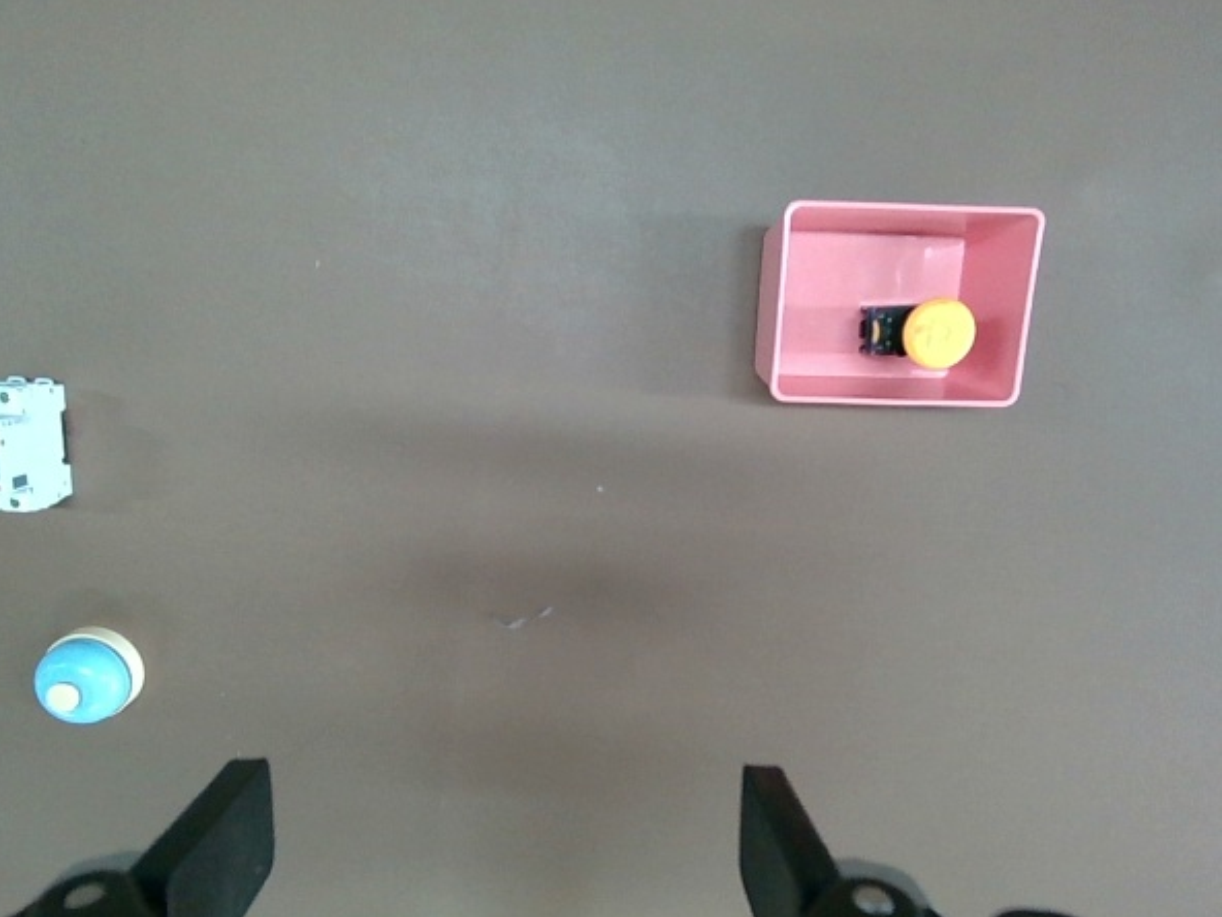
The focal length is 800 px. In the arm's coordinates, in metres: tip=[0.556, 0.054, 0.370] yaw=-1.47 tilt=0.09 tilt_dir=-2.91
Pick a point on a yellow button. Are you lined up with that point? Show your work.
Yellow button: at (936, 335)
Where the gripper would land: (538, 472)
Gap right in the picture ≈ 0.218 m
Gap up in the picture ≈ 0.089 m
Picture right, in the arm's axes = (cos(yaw), sin(yaw)) = (cos(-1.47), sin(-1.47)) = (0.101, -0.995)
Picture up, in the arm's axes = (-sin(yaw), cos(yaw)) = (0.995, 0.101)
Move = gap right × picture right + gap up × picture up = 0.218 × (0.101, -0.995) + 0.089 × (0.995, 0.101) = (0.111, -0.208) m
Target = tip + move = (0.556, 0.054) + (0.111, -0.208) = (0.667, -0.154) m
Length of the move = √(0.111² + (-0.208)²) = 0.236 m
Lined up (within 0.02 m)? 0.236 ≥ 0.02, so no
